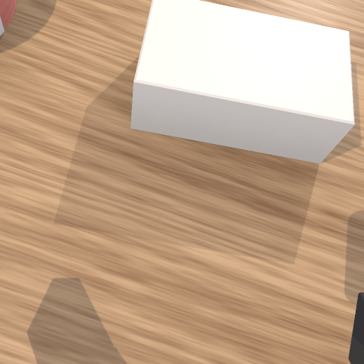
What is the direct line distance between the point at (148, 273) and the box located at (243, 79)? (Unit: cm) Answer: 8.8cm
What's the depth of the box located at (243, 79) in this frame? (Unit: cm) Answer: 18.2cm
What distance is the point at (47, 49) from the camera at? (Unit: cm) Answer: 21.9cm
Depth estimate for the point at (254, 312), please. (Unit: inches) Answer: 6.9in
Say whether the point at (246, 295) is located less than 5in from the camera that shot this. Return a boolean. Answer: false
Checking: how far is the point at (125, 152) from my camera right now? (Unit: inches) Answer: 7.9in
